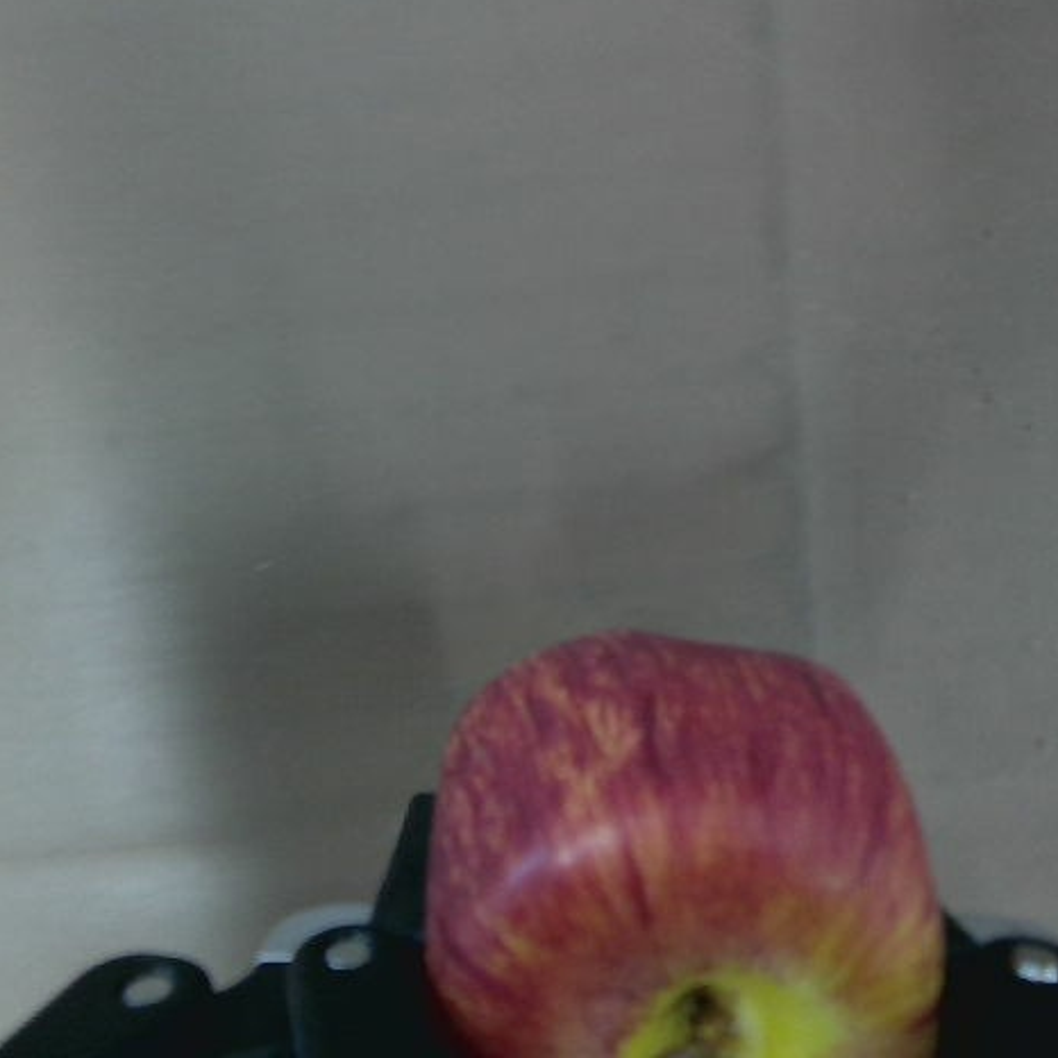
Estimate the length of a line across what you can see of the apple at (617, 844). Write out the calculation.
Actual size ~ 5.2 cm
Edges: (432, 844), (922, 844)
Size in pixels = 922 - 432 = 490 px
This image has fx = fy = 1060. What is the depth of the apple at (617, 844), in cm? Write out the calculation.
Depth = focal length * actual size / size in pixels = 1060 * 5.2 / 490 = 11.2 cm
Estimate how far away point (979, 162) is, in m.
0.19
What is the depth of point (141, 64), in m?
0.19
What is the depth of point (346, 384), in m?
0.20
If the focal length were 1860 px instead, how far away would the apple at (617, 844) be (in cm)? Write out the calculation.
Depth = focal length * actual size / size in pixels = 1860 * 5.2 / 490 = 19.7 cm
